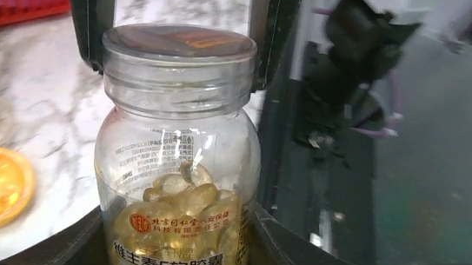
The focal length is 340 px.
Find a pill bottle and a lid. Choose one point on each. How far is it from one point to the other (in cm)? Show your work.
Pill bottle: at (177, 146), depth ≈ 8.3 cm
Lid: at (163, 68), depth ≈ 7.2 cm
Gap across the image ≈ 1.6 cm
Depth gap = 8.3 − 7.2 = 1.1 cm
Distance = √(gap across the image² + depth gap²) = √(1.6² + 1.1²) = 1.9 cm
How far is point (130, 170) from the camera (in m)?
0.087
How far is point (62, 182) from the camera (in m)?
0.319
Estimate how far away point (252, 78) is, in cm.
8.7
